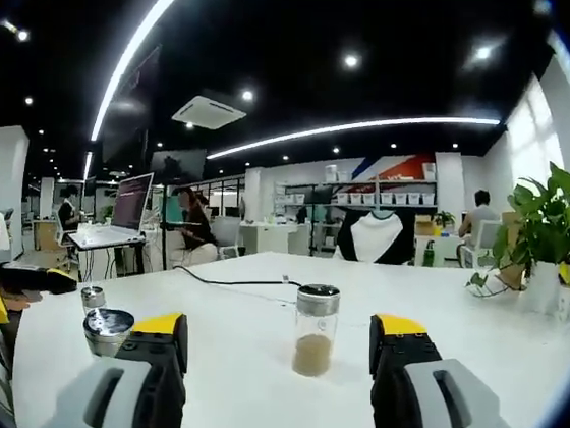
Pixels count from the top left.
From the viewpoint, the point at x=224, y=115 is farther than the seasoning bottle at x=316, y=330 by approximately 285.8 centimetres.
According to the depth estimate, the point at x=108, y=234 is 64.0 centimetres from the camera.
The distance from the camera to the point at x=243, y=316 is 41.2 centimetres.
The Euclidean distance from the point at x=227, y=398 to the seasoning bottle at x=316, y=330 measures 14.1 centimetres.
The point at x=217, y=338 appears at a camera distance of 31.3 centimetres.
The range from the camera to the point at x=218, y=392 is 18.3 centimetres.
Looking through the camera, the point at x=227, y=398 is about 17.5 centimetres away.
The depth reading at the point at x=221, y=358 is 26.0 centimetres.
